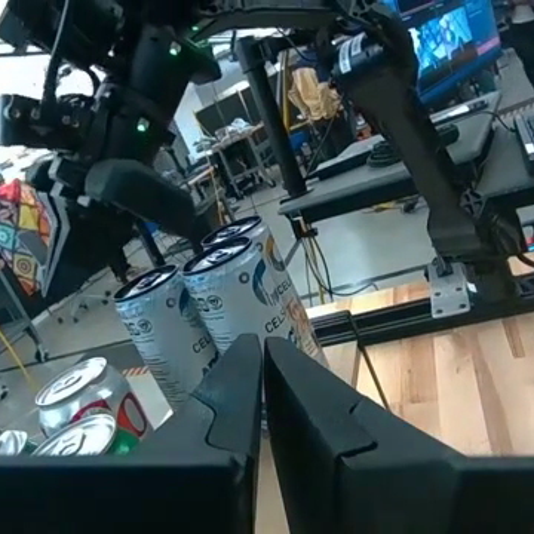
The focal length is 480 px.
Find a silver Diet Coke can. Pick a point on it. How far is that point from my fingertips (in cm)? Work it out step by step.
Where the fingertips would meet: at (262, 355), depth ≈ 11.0 cm
Silver Diet Coke can: at (89, 387), depth ≈ 31.6 cm
Forward = object depth - fingertip depth = 31.6 - 11.0 = 20.6 cm
Right of the fingertips ≈ -9.4 cm
Down from the fingertips ≈ 5.8 cm
Total distance = √(forward² + right² + down²) = √(20.6² + (-9.4)² + 5.8²) = 23.4 cm
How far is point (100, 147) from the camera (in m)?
0.319
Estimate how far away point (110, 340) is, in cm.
392.6
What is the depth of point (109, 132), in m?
0.321
